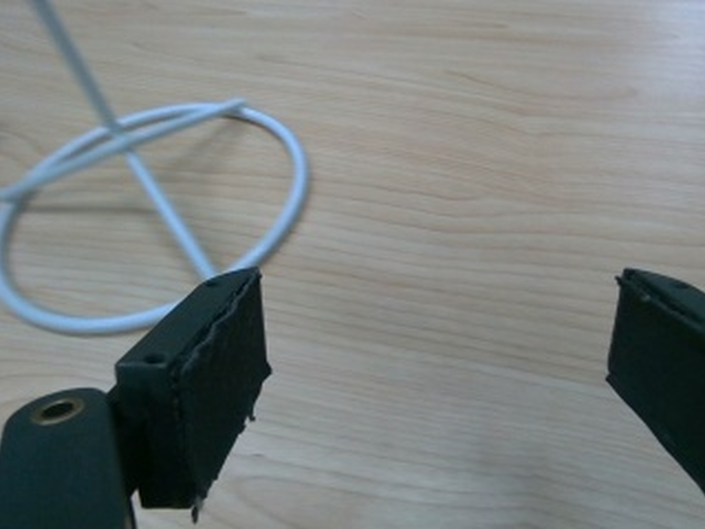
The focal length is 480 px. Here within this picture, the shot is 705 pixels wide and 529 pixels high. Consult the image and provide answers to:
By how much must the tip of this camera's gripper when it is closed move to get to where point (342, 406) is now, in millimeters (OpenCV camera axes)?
(-22, 38, 39)

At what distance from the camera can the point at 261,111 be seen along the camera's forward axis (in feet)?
0.841

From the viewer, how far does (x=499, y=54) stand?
0.862 feet

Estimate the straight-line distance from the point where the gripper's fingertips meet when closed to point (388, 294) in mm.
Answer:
62

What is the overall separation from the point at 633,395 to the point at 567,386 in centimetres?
6.0

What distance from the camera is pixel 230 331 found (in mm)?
81

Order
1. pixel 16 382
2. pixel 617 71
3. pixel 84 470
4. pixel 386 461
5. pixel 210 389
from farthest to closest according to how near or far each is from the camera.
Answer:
pixel 617 71
pixel 16 382
pixel 386 461
pixel 210 389
pixel 84 470

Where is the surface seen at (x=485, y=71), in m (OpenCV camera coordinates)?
(0.073, -0.105, 0.254)

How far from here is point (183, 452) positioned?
0.066 metres

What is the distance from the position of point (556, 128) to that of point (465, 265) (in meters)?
0.093

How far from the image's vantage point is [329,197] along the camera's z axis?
209mm

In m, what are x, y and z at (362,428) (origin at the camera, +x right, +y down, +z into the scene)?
(0.003, 0.050, 0.145)

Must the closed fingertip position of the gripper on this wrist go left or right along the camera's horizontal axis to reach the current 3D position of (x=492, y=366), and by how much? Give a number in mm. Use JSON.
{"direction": "right", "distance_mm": 26}

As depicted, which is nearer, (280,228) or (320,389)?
(320,389)

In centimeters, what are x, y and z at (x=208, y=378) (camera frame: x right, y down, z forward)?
(-2.1, 1.7, 7.2)

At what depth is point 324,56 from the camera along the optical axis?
0.932ft

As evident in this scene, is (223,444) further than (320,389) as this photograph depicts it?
No

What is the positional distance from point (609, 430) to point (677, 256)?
75mm

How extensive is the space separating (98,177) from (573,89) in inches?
9.36

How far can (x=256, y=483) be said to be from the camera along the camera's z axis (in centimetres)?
14.0

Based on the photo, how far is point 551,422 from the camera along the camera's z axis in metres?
0.137

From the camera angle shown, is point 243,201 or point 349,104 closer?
point 243,201

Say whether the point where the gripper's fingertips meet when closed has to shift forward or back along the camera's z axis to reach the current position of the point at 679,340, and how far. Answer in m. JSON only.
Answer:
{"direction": "back", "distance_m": 0.040}

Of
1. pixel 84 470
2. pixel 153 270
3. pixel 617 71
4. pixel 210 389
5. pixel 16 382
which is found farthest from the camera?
pixel 617 71

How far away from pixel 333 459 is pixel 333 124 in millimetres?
162

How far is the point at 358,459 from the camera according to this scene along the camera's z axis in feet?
0.457

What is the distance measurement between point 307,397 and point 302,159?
0.367 ft
